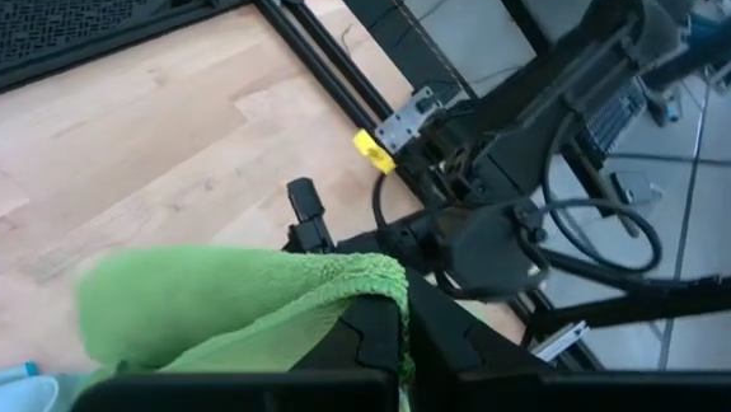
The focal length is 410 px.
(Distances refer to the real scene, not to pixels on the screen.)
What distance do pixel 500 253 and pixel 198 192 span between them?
373 mm

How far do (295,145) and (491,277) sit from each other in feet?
1.315

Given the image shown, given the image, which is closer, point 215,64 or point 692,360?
point 215,64

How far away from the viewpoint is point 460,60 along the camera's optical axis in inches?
87.80

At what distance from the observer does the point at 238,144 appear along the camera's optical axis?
55.5cm

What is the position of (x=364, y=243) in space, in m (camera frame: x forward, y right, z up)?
(0.341, -0.001, -0.031)

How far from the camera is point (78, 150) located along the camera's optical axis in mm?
444

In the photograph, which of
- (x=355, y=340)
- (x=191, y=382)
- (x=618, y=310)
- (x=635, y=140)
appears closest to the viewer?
(x=191, y=382)

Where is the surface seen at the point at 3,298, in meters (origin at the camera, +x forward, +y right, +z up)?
(0.366, -0.333, -0.085)

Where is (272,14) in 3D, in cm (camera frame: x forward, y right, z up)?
(65.4, -14.7, 30.3)

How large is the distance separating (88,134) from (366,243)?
0.351 m

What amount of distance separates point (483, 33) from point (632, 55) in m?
2.340

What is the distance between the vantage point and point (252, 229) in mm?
522

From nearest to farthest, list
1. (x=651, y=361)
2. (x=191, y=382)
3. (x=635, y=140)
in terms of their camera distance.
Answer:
(x=191, y=382) < (x=635, y=140) < (x=651, y=361)

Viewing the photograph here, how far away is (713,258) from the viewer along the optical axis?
3.102 metres

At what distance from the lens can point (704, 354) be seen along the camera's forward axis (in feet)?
9.404

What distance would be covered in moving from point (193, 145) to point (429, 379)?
513 mm

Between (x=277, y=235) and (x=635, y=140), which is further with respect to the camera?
(x=635, y=140)

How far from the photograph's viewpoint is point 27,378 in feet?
1.113

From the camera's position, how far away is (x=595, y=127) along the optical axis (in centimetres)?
95.5

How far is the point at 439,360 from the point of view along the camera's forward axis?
66 mm

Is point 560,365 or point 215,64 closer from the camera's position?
point 215,64

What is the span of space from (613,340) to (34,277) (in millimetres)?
2740
